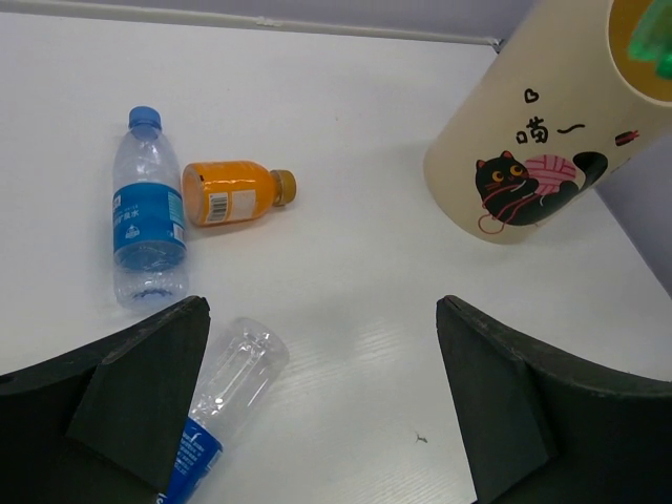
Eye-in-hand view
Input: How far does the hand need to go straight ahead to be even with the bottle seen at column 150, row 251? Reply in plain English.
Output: The axial distance from the jaws to the bottle seen at column 150, row 251 is 5.9 inches.
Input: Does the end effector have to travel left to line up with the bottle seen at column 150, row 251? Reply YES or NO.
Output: YES
